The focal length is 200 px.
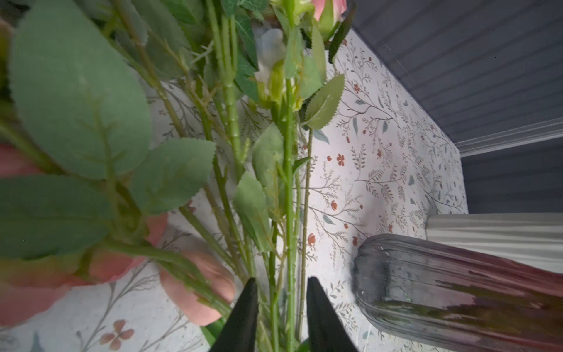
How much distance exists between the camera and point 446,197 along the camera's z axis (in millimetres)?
498

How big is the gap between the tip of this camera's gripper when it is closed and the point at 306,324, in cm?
12.5

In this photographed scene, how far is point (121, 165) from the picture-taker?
0.260 feet

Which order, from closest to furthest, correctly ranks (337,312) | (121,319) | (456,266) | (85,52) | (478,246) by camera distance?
(85,52) → (121,319) → (456,266) → (337,312) → (478,246)

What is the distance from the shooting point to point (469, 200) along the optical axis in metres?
0.65

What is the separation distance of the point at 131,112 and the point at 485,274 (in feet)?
0.85

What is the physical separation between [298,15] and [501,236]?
0.42m

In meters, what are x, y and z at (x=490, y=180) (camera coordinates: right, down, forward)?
(0.661, 0.012, 0.625)

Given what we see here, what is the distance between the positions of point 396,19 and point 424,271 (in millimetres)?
405

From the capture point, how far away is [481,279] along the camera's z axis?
16.1cm

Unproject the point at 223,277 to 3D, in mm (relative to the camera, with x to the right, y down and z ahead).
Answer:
(-37, 61, 127)

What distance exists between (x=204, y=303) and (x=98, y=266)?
0.184ft

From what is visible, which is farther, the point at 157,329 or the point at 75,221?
the point at 157,329

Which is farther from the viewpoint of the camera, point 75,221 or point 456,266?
point 456,266

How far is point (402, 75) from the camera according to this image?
47.6 centimetres

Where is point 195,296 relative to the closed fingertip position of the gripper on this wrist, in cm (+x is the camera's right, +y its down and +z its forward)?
(-5.0, 1.5, 2.1)

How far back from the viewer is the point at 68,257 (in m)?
0.08

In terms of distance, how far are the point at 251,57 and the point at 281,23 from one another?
40 millimetres

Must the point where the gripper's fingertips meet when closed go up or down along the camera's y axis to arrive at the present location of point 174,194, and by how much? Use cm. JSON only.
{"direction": "up", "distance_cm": 4.3}

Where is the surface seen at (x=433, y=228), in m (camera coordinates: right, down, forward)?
(0.296, 0.095, 0.386)

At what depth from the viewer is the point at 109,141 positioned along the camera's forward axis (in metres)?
0.07

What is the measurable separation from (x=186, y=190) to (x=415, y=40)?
20.01 inches

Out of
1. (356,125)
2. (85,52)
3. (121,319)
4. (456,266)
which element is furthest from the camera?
(356,125)

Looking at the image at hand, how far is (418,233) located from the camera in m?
0.37

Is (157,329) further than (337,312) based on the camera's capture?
No

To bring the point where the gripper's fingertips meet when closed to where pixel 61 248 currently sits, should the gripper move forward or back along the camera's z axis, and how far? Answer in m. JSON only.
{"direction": "back", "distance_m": 0.023}

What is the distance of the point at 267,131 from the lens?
5.26 inches
